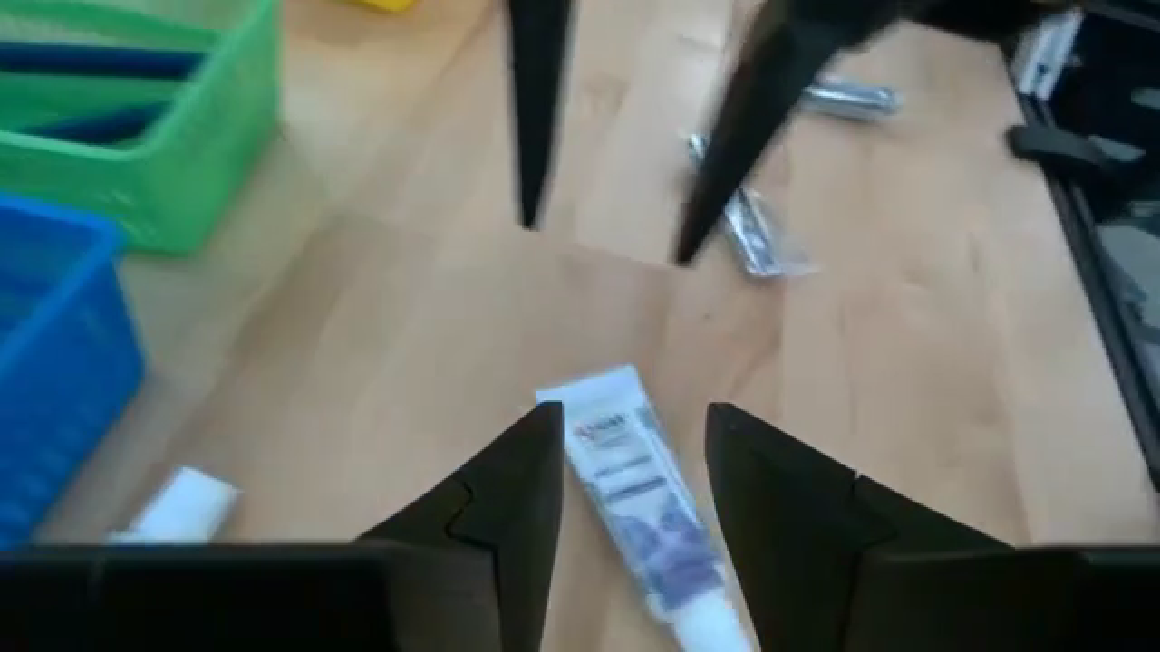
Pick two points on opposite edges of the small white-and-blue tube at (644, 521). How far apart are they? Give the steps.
Actual size ~ 2.7 cm
Edges: (609, 539), (690, 498)
Size in pixels = sqrt((690 - 609)**2 + (539 - 498)**2) = 91 px
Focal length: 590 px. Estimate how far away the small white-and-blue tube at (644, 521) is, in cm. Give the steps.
Depth = focal length * actual size / size in pixels = 590 * 2.7 / 91 = 17.5 cm
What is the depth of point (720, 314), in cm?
23.6
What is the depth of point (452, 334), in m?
0.211
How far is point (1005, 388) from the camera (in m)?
0.238
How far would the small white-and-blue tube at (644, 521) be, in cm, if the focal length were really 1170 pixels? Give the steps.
Depth = focal length * actual size / size in pixels = 1170 * 2.7 / 91 = 34.7 cm
